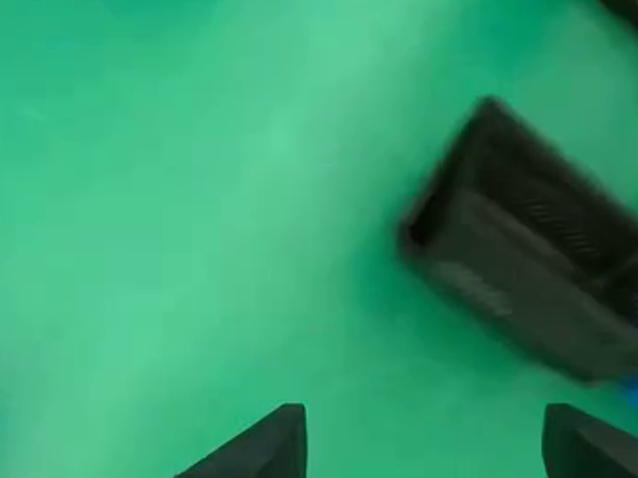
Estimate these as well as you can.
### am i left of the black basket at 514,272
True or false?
true

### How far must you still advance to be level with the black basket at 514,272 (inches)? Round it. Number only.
8

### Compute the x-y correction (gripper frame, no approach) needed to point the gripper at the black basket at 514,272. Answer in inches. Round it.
3 right, 1 down

